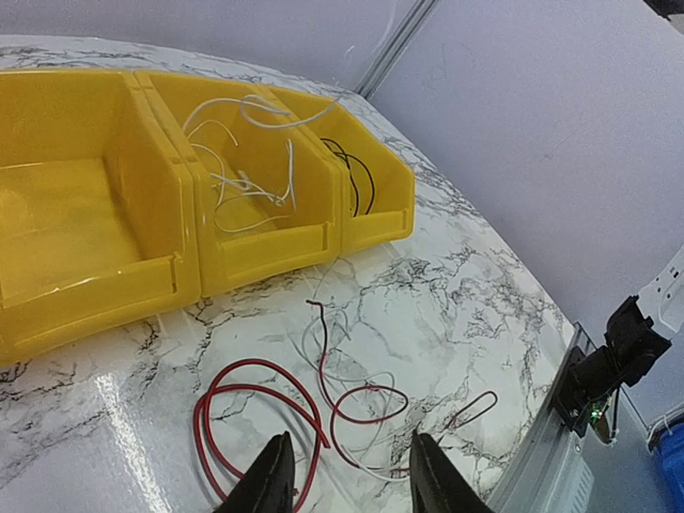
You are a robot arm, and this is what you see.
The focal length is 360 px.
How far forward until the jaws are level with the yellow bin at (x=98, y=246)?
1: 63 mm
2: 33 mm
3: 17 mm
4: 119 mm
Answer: 4
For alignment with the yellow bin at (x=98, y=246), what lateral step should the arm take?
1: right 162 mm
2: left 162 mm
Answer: 2
